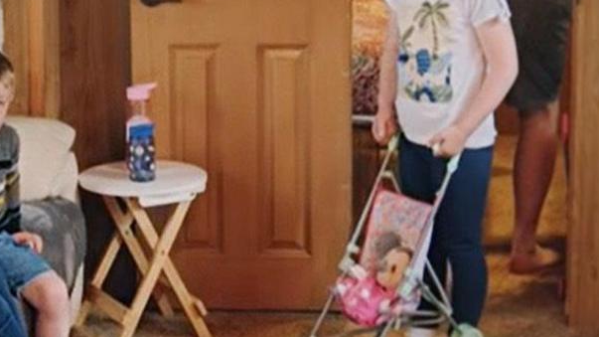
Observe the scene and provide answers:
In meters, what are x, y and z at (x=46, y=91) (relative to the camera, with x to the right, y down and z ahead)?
(-0.70, -0.21, 5.26)

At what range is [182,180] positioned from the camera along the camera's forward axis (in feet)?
16.6

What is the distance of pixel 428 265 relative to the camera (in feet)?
15.7

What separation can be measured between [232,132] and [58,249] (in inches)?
36.5

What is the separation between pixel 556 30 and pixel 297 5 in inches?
41.2

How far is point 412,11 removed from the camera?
4723mm

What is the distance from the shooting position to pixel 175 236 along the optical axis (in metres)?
5.19

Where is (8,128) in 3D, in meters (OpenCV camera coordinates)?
(-0.66, -0.09, 4.31)

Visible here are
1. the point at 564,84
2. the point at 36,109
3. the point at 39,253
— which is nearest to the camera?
the point at 39,253

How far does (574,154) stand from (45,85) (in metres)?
1.45

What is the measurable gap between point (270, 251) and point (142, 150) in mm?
587

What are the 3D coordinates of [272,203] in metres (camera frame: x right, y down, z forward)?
(-0.08, 0.10, 5.41)

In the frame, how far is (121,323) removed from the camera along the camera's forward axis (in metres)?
5.13

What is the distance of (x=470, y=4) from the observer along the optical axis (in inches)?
183

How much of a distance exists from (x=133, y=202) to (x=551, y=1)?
1.62m

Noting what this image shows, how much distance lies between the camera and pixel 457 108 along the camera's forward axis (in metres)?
4.69

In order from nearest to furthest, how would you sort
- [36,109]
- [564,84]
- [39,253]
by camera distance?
[39,253] < [36,109] < [564,84]

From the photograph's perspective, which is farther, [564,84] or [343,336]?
[564,84]

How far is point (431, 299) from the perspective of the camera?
4811 millimetres

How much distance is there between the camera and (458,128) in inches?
183

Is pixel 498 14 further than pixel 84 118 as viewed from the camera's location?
No

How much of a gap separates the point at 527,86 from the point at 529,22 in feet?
0.68

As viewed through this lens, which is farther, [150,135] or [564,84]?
[564,84]
